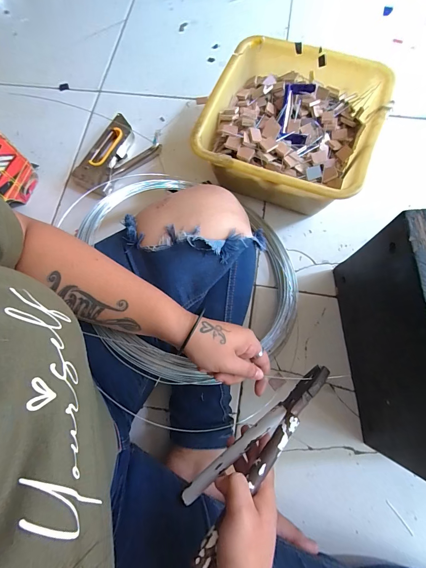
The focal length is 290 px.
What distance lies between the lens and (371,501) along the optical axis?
41.8 cm

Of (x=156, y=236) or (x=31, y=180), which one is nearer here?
(x=156, y=236)

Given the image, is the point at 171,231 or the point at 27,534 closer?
the point at 27,534

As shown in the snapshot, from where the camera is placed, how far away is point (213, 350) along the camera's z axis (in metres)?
0.302

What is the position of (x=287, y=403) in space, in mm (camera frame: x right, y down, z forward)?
(85, 137, 331)

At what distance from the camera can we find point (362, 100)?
20.35 inches

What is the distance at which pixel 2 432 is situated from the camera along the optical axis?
0.146m

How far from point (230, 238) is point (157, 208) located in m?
0.108

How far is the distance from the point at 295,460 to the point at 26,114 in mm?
860

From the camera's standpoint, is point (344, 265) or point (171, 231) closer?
point (171, 231)

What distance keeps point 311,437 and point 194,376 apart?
0.231m

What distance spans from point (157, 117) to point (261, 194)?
1.015 feet

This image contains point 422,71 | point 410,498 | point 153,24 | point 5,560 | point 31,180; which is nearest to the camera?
point 5,560

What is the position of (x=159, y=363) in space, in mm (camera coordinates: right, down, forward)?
(-65, 96, 350)

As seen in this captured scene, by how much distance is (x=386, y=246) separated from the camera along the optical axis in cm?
35.5

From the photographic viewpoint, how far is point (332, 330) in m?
0.488

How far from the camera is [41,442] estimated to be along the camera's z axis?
0.161m

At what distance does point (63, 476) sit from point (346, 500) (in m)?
0.430

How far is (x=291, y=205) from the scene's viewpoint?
1.744 feet

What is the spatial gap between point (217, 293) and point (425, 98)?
0.684 metres

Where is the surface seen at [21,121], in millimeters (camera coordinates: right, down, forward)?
(-422, -359, 640)

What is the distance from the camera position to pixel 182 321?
30.6 centimetres

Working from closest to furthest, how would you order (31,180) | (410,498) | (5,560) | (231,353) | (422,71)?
(5,560) → (231,353) → (410,498) → (31,180) → (422,71)
